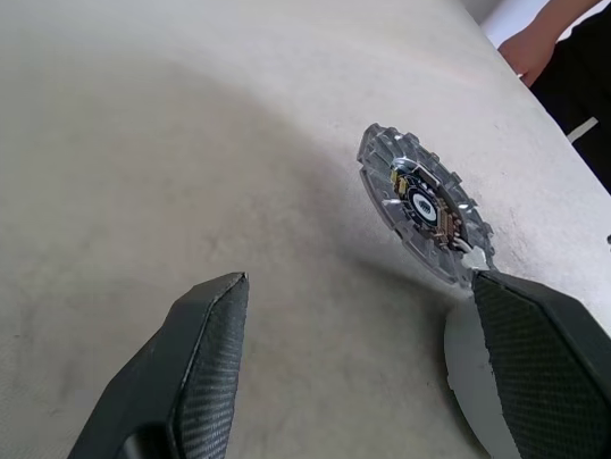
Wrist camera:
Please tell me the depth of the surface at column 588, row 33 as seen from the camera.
The depth is 832 millimeters.
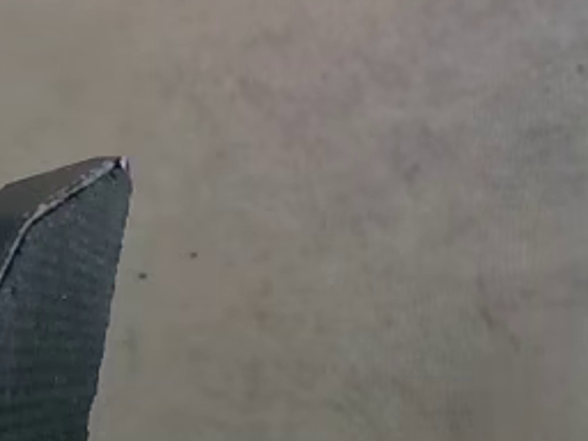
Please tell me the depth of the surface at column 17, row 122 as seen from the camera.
The depth is 175 millimeters.
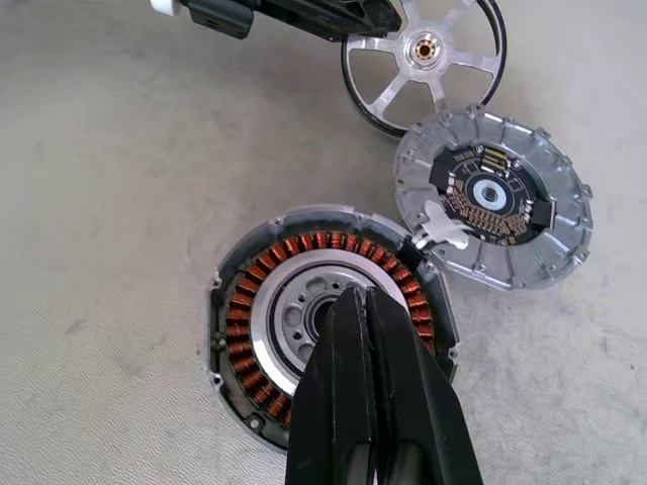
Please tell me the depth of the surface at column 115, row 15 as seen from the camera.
The depth is 249 millimeters.
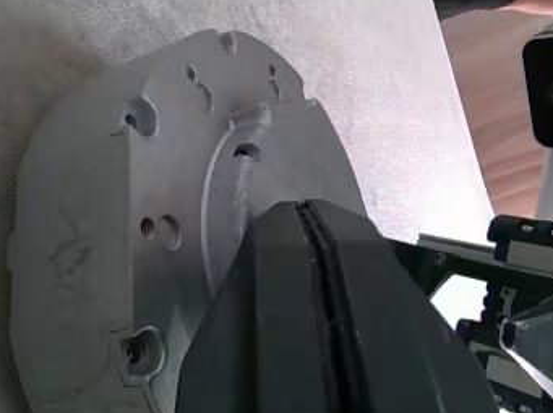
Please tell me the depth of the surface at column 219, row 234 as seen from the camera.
The depth is 105 millimeters.
